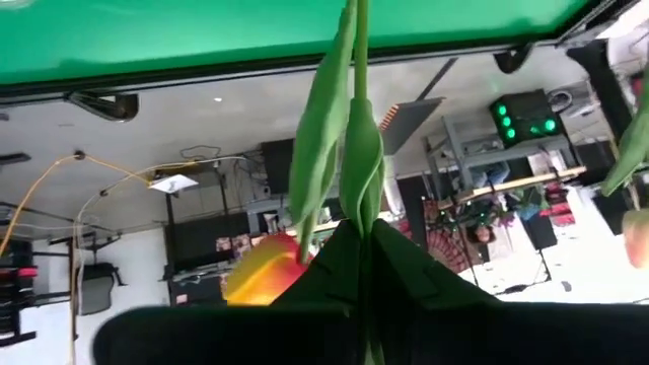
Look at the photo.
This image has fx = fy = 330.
What's the depth to the spot at pixel <395, 152>? Roughly 3.92 metres from the viewpoint.
From the camera's point of view, which is nearer: the spot at pixel <225, 251> or the spot at pixel <246, 29>? The spot at pixel <246, 29>, I think.
does the spot at pixel <245, 186> sit further than 2 metres away from the lens
(yes/no) Yes.
What distance is the spot at pixel <558, 185> from the camera at? I'd say 3.24 metres.
Report the depth value at the spot at pixel <463, 168>. 3.18 metres from the camera.
Checking: how far is the spot at pixel <422, 73> from my camera right now? Somewhere near 2.32 metres.
Checking: how far is the spot at pixel <225, 251> from the spot at pixel <246, 29>? They're about 3.15 metres apart.
